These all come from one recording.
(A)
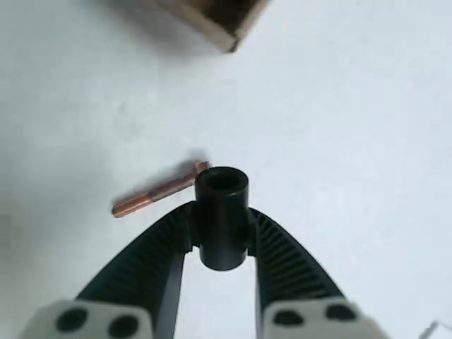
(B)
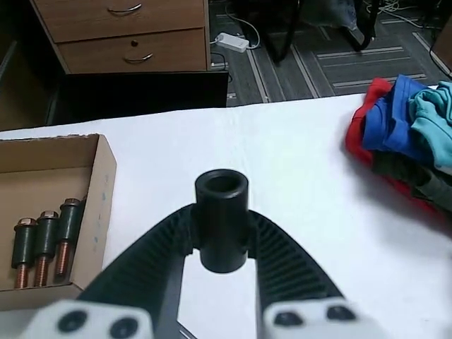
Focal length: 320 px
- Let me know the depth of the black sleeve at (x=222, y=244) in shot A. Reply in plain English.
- Roughly 0.127 m from the viewpoint.
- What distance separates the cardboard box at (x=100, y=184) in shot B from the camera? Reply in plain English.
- Looks like 0.310 m.
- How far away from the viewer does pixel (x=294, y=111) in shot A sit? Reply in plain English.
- I'd estimate 0.207 m.
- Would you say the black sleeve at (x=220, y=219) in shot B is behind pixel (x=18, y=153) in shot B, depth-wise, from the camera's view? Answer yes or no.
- no
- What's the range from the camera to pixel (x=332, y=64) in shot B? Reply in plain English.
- 1.597 m, roughly.
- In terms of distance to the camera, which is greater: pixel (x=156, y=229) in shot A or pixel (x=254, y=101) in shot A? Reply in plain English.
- That's pixel (x=254, y=101) in shot A.
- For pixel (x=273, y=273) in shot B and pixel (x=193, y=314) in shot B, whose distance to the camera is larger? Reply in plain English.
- My answer is pixel (x=193, y=314) in shot B.
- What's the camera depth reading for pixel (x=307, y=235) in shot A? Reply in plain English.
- Its depth is about 0.233 m.
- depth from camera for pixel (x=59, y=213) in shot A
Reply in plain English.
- Estimated at 0.218 m.
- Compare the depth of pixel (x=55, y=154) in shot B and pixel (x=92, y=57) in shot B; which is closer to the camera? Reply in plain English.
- It looks like pixel (x=55, y=154) in shot B is nearer.
